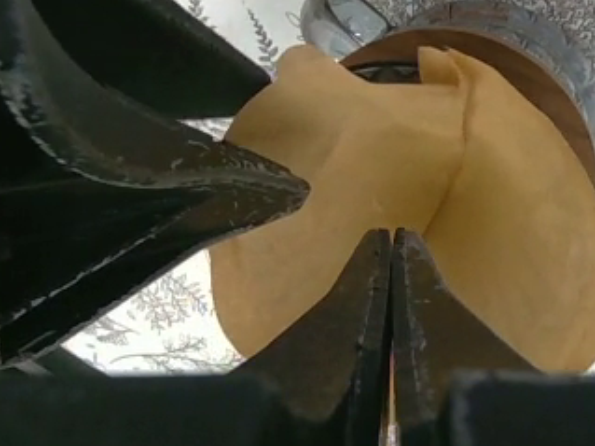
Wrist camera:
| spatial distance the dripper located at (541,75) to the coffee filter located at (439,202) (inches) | 2.8 |
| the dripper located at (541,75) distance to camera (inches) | 8.3 |
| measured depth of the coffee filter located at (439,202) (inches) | 6.6 |
